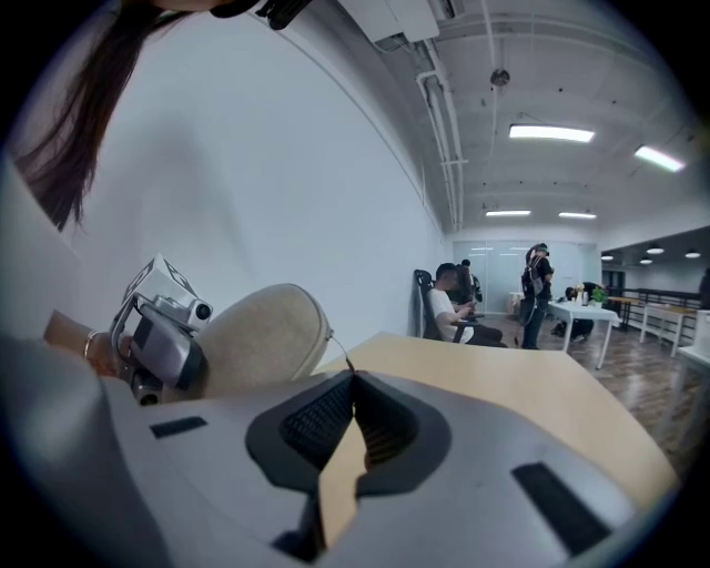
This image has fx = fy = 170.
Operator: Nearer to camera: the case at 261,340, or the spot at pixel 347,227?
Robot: The case at 261,340
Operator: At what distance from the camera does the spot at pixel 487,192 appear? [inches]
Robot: Approx. 139 inches
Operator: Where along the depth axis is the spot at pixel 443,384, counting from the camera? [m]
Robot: Approx. 0.44 meters
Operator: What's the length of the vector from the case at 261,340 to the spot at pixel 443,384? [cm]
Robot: Approx. 56 centimeters
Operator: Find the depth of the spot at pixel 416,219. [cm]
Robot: Approx. 177 centimeters
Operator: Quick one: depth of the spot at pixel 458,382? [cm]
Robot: Approx. 44 centimeters
